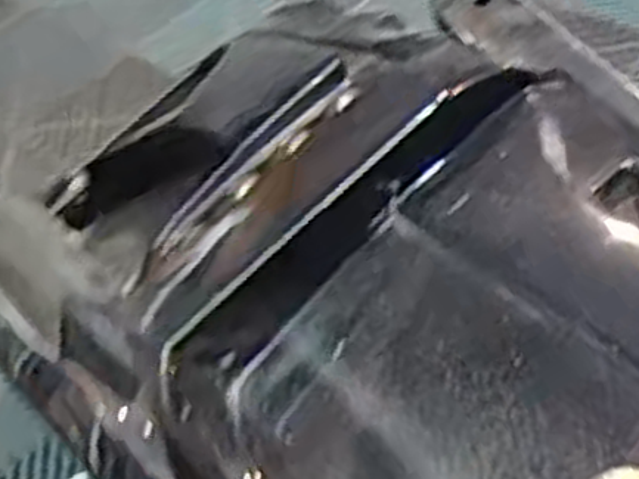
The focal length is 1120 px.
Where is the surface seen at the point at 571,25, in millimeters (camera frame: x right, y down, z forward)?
(325, -275, 1435)

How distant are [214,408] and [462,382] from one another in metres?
0.131

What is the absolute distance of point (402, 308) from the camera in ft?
2.001

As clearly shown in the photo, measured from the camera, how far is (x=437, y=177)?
646 mm

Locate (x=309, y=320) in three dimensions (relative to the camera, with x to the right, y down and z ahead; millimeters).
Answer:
(-5, 45, 629)

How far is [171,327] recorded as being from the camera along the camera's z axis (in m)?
0.615

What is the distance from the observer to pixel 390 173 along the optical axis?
0.646 m

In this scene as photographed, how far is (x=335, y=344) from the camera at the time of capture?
61.9cm

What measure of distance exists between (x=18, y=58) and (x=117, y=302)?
0.991 meters

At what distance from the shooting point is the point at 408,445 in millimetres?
557

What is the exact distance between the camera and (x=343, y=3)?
153.2 cm

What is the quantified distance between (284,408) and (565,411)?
6.13 inches

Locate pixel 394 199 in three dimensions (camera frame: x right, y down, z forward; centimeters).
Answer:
(4.3, -2.2, 64.3)

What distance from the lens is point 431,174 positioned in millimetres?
647

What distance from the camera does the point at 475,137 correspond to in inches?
25.75
